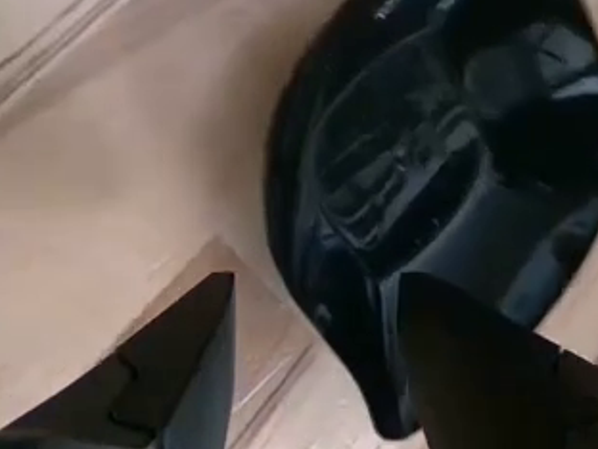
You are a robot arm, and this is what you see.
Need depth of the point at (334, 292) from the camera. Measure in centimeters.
11.7cm
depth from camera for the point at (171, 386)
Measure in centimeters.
6.6cm
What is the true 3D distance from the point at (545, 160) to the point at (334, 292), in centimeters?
5.5cm
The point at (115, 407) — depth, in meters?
0.062m
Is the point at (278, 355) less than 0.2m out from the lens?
yep
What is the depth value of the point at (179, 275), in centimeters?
12.5cm
